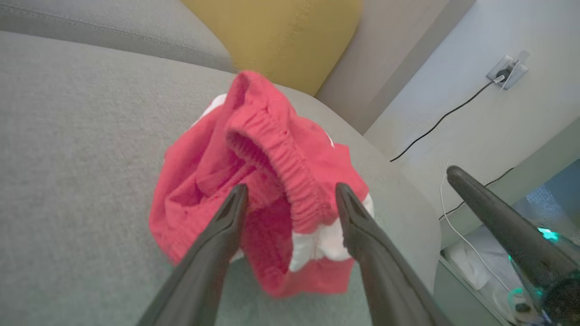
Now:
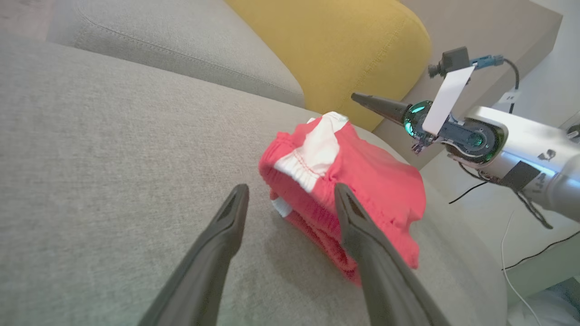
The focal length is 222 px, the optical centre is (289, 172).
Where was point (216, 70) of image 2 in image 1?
[107, 31]
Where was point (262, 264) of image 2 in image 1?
[50, 237]
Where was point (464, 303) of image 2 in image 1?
hidden
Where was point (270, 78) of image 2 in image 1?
[184, 39]
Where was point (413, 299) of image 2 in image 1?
on the gripper
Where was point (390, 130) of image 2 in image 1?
[330, 91]
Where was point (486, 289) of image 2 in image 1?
[408, 233]
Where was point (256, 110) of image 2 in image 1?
[130, 66]
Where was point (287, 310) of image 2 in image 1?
[77, 289]
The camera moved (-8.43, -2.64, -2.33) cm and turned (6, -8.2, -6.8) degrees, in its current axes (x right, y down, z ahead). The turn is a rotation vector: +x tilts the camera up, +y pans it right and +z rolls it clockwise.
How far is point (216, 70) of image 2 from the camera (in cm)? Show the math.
In image 1: (107, 31)
Lens distortion: too large to triangulate
Depth ≈ 47.9 cm
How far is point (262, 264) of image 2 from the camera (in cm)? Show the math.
In image 1: (50, 237)
Lens distortion: too large to triangulate
Depth ≈ 13.4 cm
